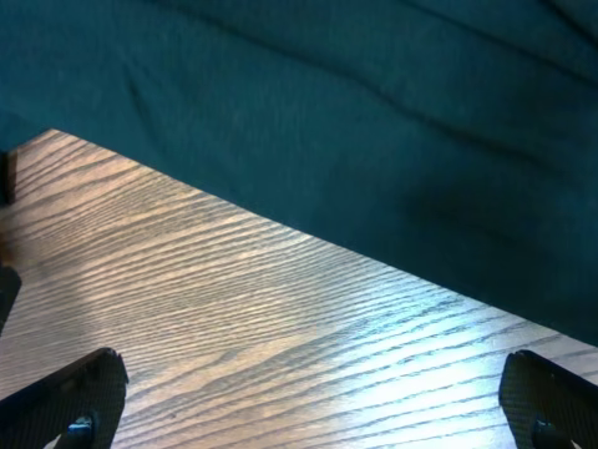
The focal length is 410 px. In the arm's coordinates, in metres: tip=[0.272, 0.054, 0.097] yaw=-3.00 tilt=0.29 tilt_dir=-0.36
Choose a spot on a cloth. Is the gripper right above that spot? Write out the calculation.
Cloth: pixel (470, 136)
Where the gripper would land: (369, 234)
Gap right in the picture ≈ 0.040 m
Gap up in the picture ≈ 0.047 m
Picture right, in the arm's axes = (cos(yaw), sin(yaw)) = (cos(-3.00), sin(-3.00)) = (-0.990, -0.141)
Picture up, in the arm's axes = (-sin(yaw), cos(yaw)) = (0.141, -0.990)
Move = gap right × picture right + gap up × picture up = 0.040 × (-0.990, -0.141) + 0.047 × (0.141, -0.990) = (-0.033, -0.052) m
New position = tip + move = (0.272, 0.054) + (-0.033, -0.052) = (0.239, 0.002) m
Length of the move = √((-0.033)² + (-0.052)²) = 0.062 m
Lined up (within 0.02 m)? 0.062 ≥ 0.02, so no
